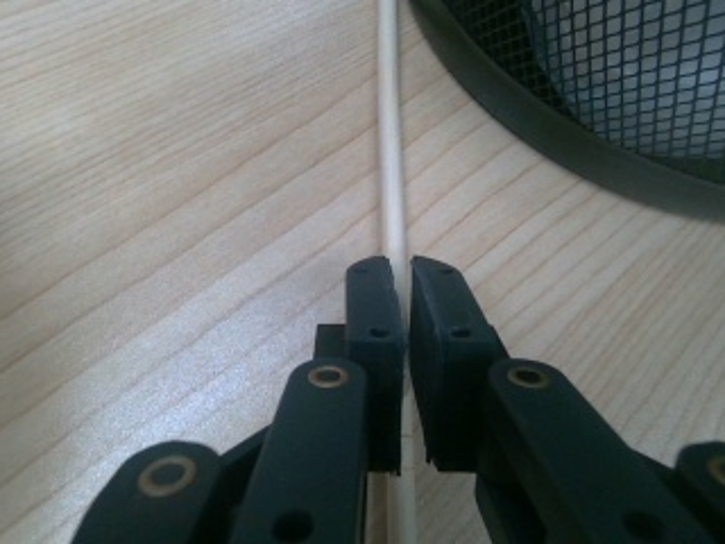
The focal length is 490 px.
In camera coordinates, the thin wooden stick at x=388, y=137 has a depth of 5.1 inches.
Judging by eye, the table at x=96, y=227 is 4.6 inches from the camera.
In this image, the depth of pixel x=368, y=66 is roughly 5.5 inches.
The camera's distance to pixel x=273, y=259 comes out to 4.7 inches.
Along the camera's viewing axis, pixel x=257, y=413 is 4.2 inches out.
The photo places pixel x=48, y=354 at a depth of 4.2 inches.
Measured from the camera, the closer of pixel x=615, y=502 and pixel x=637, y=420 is pixel x=615, y=502.
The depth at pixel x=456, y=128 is 5.4 inches.
